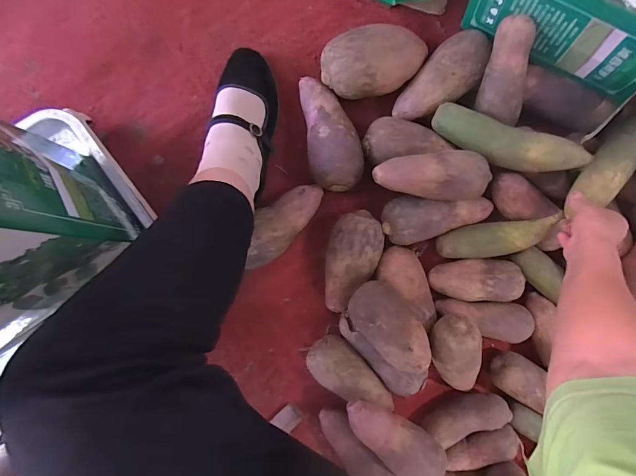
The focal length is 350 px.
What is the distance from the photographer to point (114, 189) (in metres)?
0.469

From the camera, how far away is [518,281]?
541mm

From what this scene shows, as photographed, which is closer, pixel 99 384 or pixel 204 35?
pixel 99 384

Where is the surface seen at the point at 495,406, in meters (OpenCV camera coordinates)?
(0.296, 0.282, 0.550)

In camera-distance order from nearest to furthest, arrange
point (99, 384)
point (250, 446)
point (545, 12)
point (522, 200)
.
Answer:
point (99, 384)
point (250, 446)
point (545, 12)
point (522, 200)

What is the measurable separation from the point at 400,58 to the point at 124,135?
1.419ft

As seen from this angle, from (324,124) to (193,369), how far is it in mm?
374

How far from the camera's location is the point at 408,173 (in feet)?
1.597

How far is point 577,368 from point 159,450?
328 millimetres

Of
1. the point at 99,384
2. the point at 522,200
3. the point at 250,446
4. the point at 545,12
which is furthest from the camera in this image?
the point at 522,200

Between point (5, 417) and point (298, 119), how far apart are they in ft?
1.701

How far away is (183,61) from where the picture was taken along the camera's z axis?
58.8cm

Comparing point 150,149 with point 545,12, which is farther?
point 150,149

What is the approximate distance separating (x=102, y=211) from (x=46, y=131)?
0.176m

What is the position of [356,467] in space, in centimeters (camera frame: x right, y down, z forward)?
(6.2, 36.7, 54.2)

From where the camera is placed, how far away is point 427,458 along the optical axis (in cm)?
49.2

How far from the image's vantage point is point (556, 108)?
1.792 feet

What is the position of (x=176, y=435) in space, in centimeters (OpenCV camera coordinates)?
(-10.3, 14.6, 26.5)

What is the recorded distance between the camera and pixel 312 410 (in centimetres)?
59.7

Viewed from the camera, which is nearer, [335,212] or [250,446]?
[250,446]

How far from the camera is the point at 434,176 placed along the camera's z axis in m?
0.482

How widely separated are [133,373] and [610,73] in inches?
26.03

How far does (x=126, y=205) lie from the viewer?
465 mm
